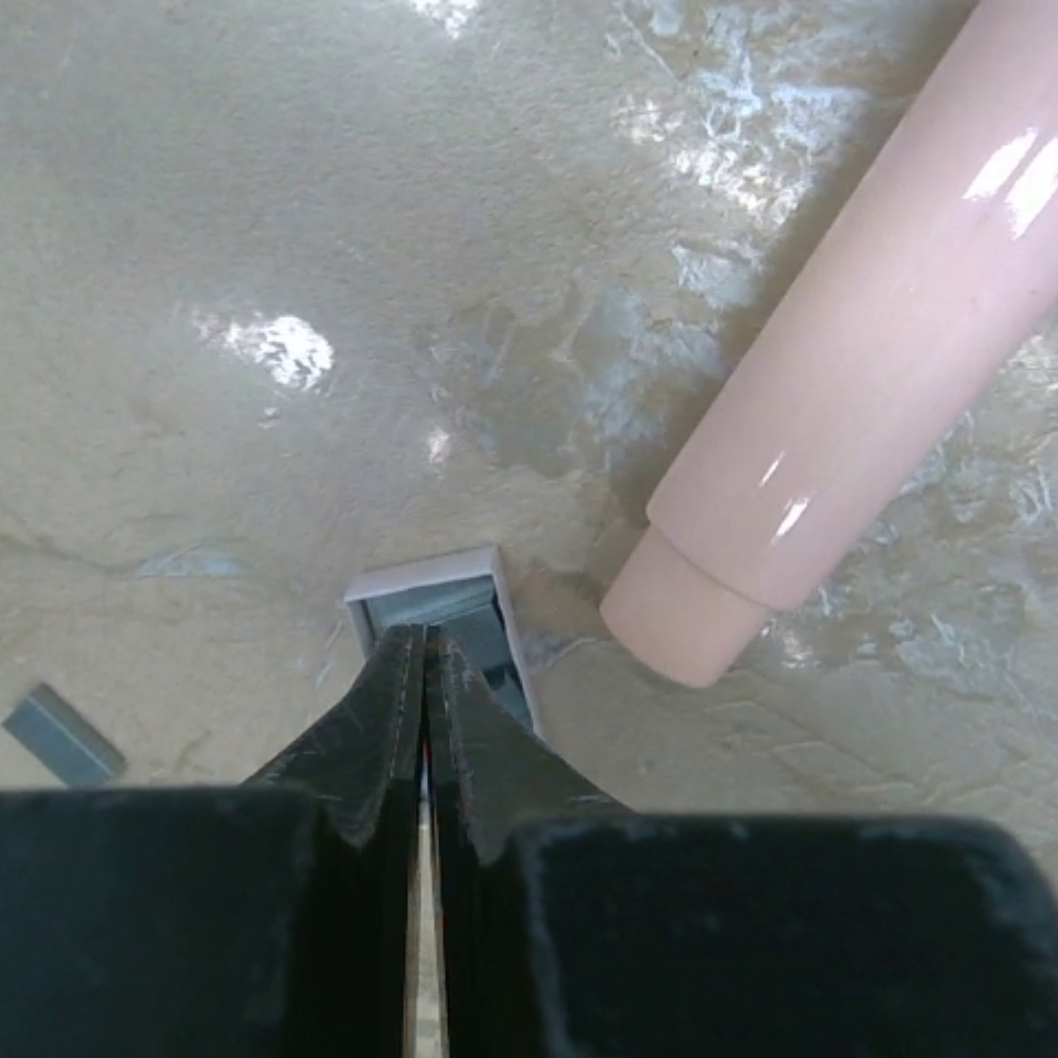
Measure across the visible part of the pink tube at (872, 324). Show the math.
Real span ~ 3.1 cm
Edge pixels: (798, 275), (978, 395)
Span in the image = sqrt((978 - 798)**2 + (395 - 275)**2) = 216 px
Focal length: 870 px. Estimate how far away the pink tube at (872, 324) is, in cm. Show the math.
Depth = focal length * real span / span in the image = 870 * 3.1 / 216 = 12.5 cm
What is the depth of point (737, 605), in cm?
14.0
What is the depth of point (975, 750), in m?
0.170
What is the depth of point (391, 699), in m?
0.106
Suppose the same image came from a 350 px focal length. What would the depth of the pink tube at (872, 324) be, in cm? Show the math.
Depth = focal length * real span / span in the image = 350 * 3.1 / 216 = 5.0 cm
